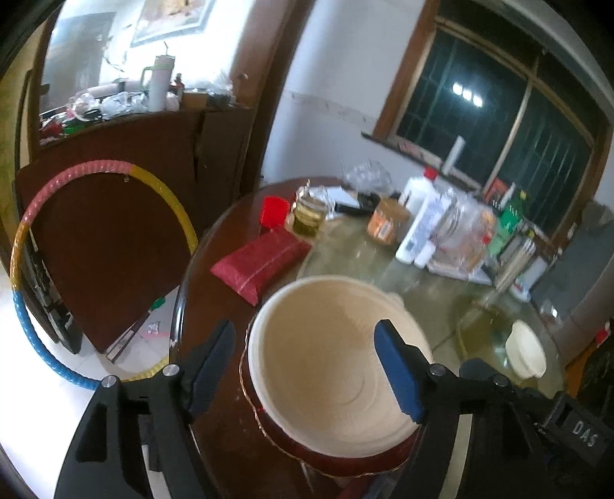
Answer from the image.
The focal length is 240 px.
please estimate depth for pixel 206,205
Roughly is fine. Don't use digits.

fifty-one inches

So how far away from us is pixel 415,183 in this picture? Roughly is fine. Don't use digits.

eighteen inches

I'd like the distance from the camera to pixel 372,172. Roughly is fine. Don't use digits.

twenty-eight inches

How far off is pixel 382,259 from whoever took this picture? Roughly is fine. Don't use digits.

nineteen inches

